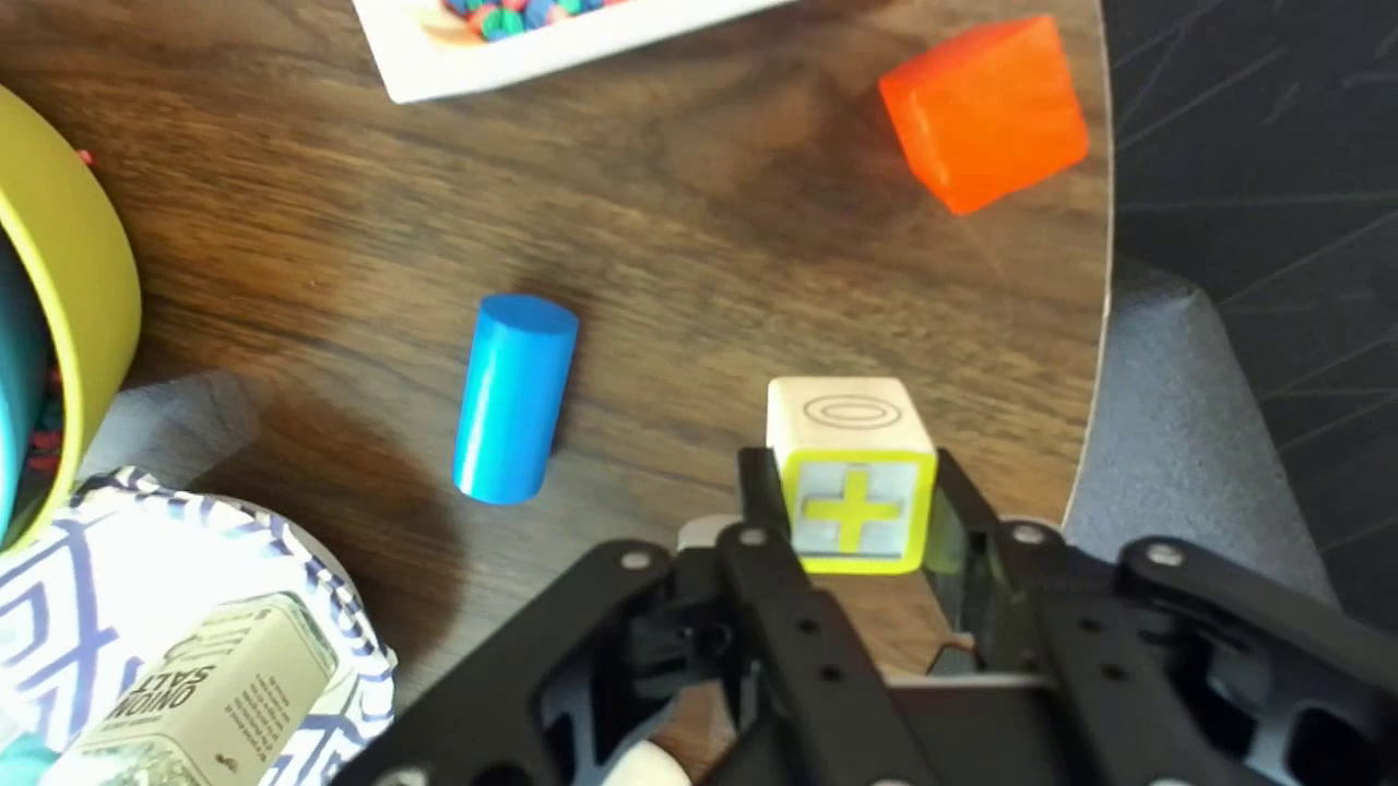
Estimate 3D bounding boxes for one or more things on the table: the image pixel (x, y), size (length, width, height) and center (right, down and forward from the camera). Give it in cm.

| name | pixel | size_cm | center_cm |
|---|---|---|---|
| blue cylinder | [523, 346] | [6.2, 2.9, 3.0] | [-5.6, 0.0, 25.3] |

